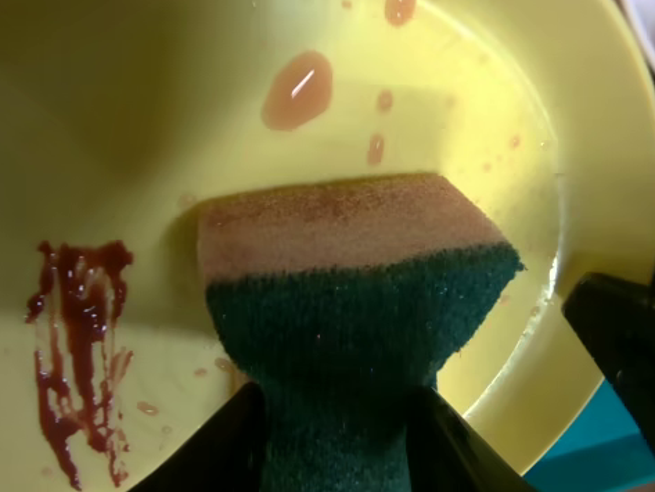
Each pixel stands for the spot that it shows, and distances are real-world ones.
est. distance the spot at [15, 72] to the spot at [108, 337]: 55 millimetres
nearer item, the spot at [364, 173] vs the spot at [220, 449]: the spot at [220, 449]
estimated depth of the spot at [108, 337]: 100 millimetres
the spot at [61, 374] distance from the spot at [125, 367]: 13 millimetres
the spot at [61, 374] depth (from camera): 101 millimetres
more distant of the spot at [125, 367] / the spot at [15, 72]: the spot at [125, 367]
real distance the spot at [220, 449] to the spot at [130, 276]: 45 millimetres
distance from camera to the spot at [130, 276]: 94 millimetres
